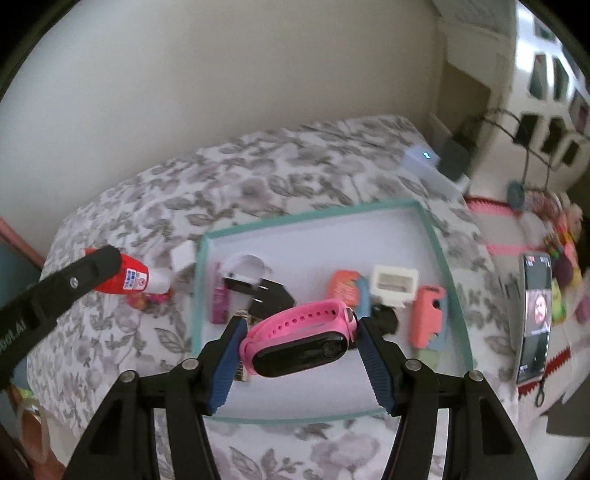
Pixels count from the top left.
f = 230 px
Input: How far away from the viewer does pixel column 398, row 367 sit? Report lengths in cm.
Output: 7.1 centimetres
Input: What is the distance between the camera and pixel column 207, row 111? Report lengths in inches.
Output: 16.5 inches
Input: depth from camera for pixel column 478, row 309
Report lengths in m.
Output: 0.215 metres
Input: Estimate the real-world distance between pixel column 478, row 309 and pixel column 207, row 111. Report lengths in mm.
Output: 639 millimetres
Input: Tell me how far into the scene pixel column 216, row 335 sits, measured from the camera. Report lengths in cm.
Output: 25.4 centimetres
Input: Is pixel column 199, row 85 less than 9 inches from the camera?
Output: no
